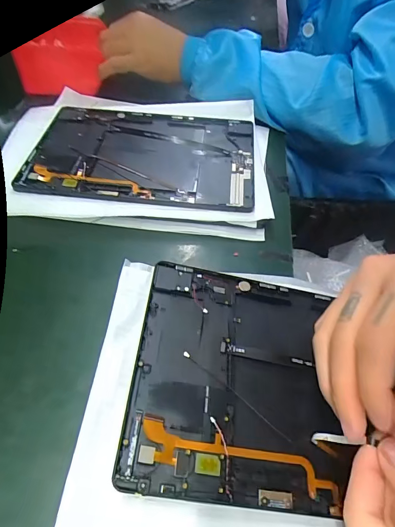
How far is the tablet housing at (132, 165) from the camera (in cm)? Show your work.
Edge pixels: (28, 156), (253, 172)
Physical size ≈ 24.5 cm
Size in pixels = sqrt((253 - 28)^2 + (172 - 156)^2) = 226 px
Focal length ≈ 350 px
Depth = focal length * physical size / size in pixels = 350 * 24.5 / 226 = 37.9 cm
